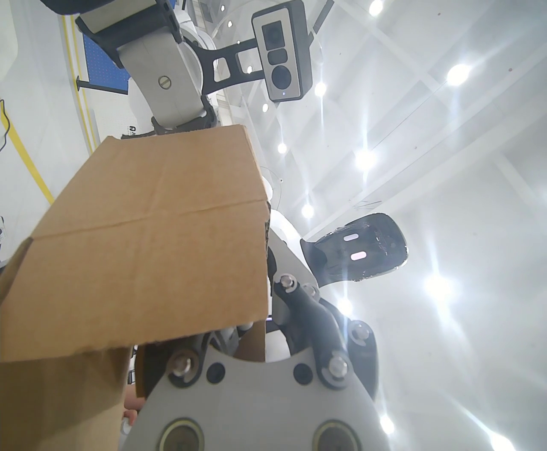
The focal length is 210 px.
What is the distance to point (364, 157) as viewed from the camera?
14.174 feet

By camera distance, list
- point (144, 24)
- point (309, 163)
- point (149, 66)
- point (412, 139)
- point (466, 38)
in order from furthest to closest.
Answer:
point (309, 163) → point (412, 139) → point (466, 38) → point (149, 66) → point (144, 24)

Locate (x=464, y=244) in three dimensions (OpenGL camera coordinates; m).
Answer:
(2.984, -0.225, -2.830)

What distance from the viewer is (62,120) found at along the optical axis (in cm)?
201.6

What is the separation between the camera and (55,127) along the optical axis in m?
1.855

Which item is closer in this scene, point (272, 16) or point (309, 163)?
point (272, 16)

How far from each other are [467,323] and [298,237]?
12.699ft

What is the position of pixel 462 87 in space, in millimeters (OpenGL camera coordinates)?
(3027, 2140, -2761)

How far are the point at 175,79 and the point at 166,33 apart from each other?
2.6cm

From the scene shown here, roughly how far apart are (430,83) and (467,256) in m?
2.808

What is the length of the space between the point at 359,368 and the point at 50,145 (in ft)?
9.148

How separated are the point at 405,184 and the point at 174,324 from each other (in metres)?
4.613

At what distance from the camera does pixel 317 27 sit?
164.60 inches

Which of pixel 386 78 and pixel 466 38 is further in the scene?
pixel 386 78

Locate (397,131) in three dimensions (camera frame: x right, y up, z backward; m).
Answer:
(2.600, 1.880, -3.776)

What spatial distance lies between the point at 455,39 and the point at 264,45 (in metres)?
4.538

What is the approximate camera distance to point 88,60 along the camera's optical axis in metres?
2.242

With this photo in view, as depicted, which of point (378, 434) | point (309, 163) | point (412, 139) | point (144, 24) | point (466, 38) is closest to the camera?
point (378, 434)

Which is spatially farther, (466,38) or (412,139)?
(412,139)

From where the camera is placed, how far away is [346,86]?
4.629 m

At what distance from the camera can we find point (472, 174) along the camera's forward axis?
272.9 centimetres

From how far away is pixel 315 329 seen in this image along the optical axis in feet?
0.227

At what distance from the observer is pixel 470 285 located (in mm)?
2733
